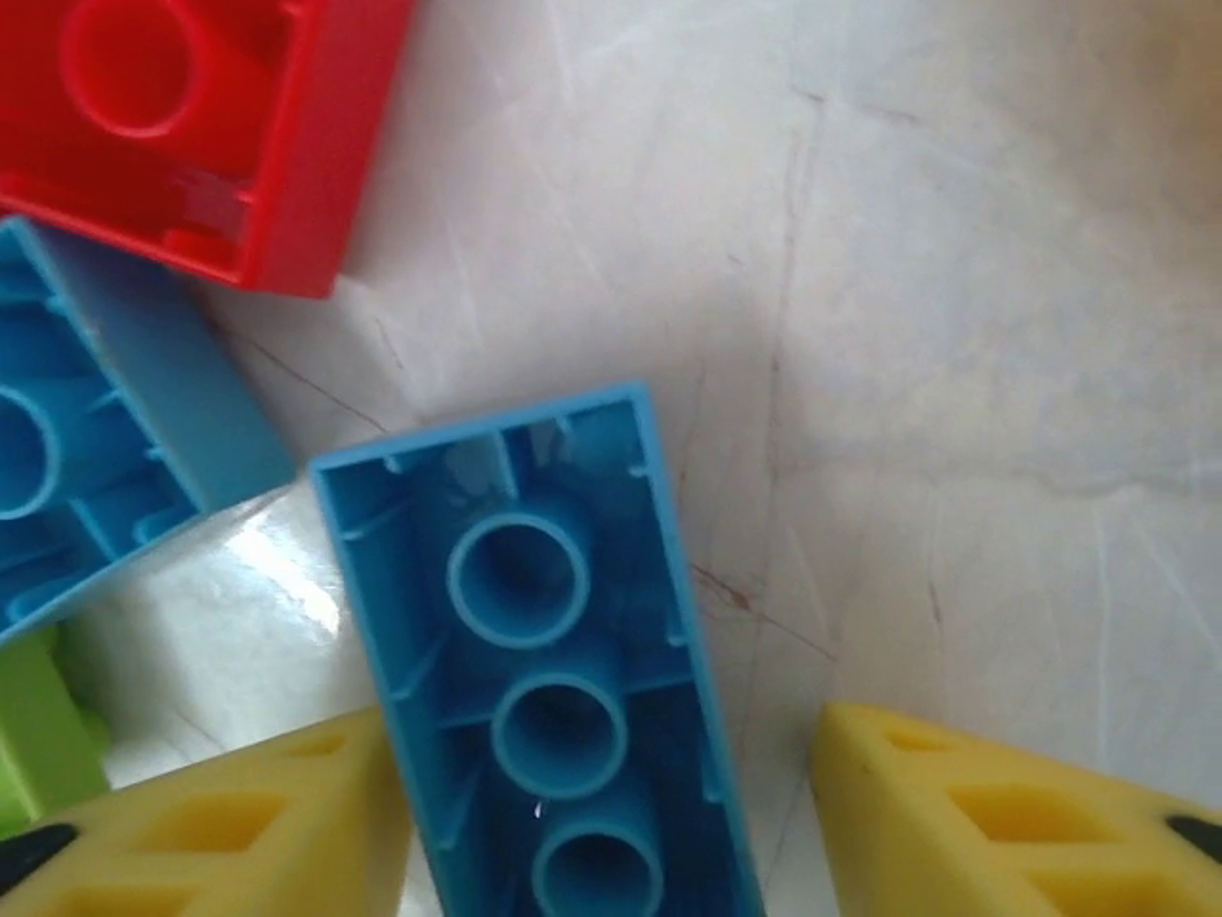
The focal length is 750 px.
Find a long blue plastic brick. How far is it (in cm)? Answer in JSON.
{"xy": [510, 553], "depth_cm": 8.4}
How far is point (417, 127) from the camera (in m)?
0.085
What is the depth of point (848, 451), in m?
0.088
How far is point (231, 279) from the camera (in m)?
0.067
